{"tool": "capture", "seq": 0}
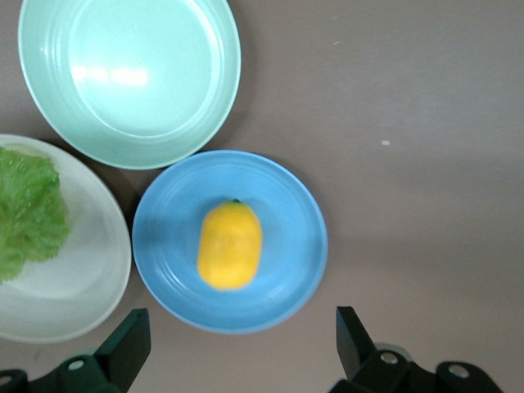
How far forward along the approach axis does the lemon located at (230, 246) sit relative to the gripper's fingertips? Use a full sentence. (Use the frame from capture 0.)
The approach-axis offset between the TCP and the lemon located at (230, 246) is 0.118 metres.
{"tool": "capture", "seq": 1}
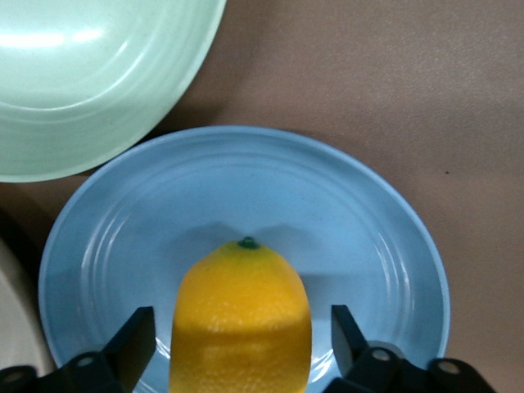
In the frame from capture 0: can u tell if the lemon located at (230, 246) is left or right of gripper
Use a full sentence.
To grasp the lemon located at (230, 246), the jaws have to slide left.
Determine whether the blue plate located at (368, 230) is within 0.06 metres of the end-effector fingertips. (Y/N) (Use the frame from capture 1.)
N
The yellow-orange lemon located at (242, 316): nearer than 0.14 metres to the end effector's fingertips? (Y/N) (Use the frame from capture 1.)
Y
